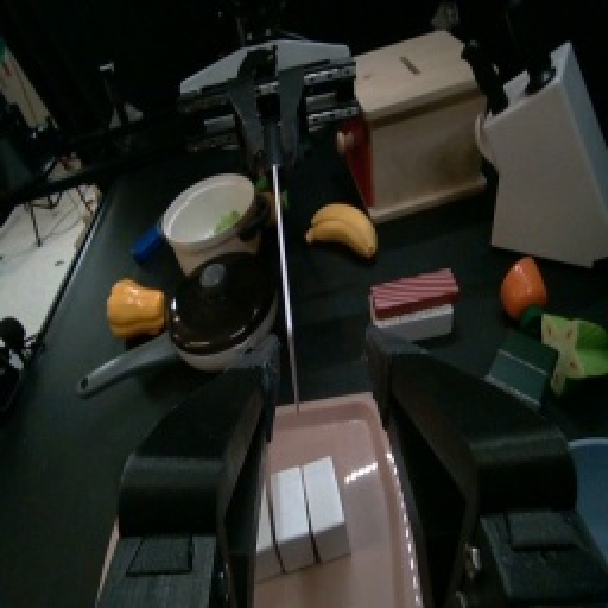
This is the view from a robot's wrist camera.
If you measured from the camera, would the spot at pixel (416, 490) or the pink board seen at (366, 504) be closer?
The spot at pixel (416, 490)
If you measured from the camera, would the spot at pixel (428, 590) or the spot at pixel (447, 274) be closer?
The spot at pixel (428, 590)
If you measured from the camera, would the spot at pixel (65, 200) or the spot at pixel (91, 495) be closer?
The spot at pixel (91, 495)
